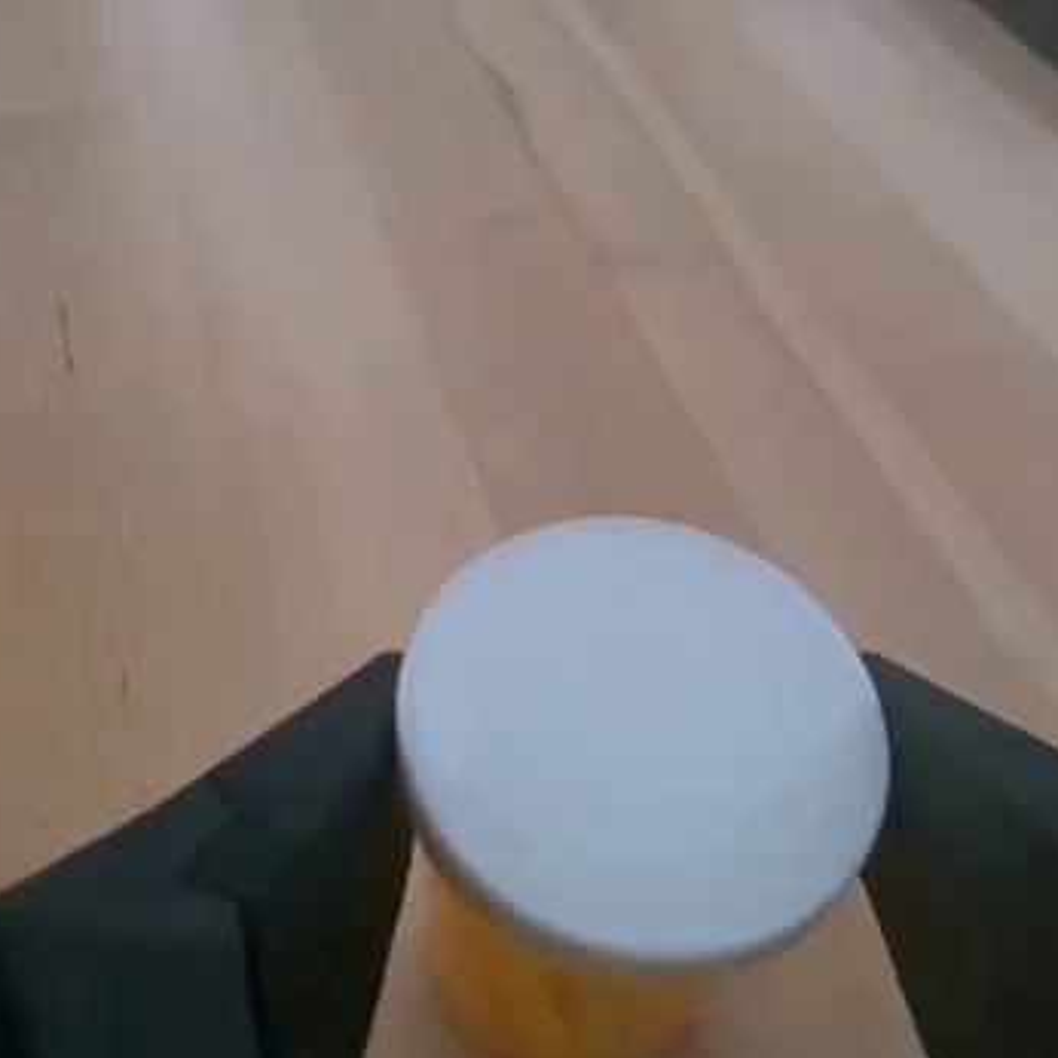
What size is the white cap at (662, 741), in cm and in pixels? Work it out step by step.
True size ≈ 4.2 cm
Opposite edges: (402, 741), (885, 741)
Size in the image = 885 - 402 = 483 px
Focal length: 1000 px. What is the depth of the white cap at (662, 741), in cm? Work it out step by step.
Distance from the camera = focal length × true size / size in the image = 1000 × 4.2 / 483 = 8.7 cm
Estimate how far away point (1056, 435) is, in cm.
21.3
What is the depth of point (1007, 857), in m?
0.072
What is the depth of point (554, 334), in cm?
22.1
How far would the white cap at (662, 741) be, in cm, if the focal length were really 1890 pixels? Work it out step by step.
Distance from the camera = focal length × true size / size in the image = 1890 × 4.2 / 483 = 16.4 cm
